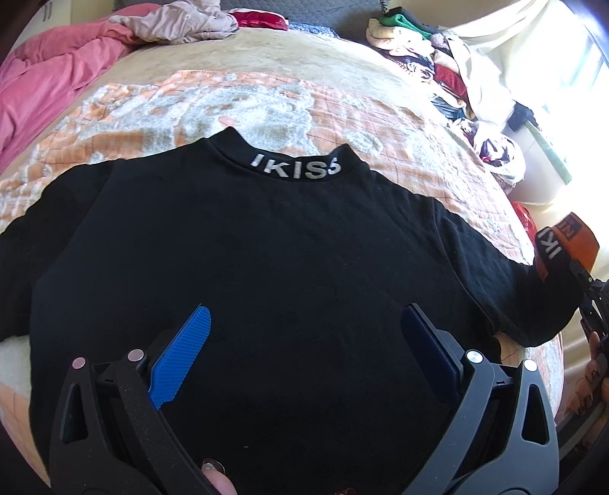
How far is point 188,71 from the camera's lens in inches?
13.40

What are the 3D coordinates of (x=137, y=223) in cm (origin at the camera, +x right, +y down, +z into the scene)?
(-13.1, -1.5, 15.0)

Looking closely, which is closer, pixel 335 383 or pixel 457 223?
pixel 335 383

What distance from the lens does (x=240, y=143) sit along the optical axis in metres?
0.22

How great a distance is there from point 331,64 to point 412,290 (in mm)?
723

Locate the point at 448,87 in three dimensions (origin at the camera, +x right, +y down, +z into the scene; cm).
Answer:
(95.0, -102.3, 107.3)

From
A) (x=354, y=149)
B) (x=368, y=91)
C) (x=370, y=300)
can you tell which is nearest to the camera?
(x=370, y=300)

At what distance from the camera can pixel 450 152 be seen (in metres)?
0.40

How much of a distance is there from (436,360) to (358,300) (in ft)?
0.32

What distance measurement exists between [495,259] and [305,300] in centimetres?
27.9

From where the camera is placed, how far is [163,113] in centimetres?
24.5

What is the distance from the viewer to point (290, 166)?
0.22m

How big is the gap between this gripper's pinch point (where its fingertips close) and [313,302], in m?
0.03

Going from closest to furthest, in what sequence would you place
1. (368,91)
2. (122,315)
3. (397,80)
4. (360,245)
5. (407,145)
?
(122,315), (360,245), (407,145), (368,91), (397,80)

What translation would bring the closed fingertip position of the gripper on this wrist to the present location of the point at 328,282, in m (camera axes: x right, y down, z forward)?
(0.018, -0.006, 0.040)

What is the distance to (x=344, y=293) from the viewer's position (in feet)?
0.56

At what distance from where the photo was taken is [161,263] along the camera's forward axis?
14.2cm

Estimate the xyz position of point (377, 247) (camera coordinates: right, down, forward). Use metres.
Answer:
(0.065, 0.004, 0.201)

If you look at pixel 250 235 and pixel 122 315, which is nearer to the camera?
pixel 122 315

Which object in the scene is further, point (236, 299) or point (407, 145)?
point (407, 145)

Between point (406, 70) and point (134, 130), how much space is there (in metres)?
1.47

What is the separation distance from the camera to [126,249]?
138 millimetres

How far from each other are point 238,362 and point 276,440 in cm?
5.6

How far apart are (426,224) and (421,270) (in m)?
0.06

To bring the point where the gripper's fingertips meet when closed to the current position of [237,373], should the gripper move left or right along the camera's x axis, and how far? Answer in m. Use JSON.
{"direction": "left", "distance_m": 0.040}

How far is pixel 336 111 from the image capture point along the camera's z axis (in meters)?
0.36

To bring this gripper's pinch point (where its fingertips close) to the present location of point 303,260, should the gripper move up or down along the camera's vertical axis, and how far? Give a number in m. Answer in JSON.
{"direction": "up", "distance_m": 0.021}
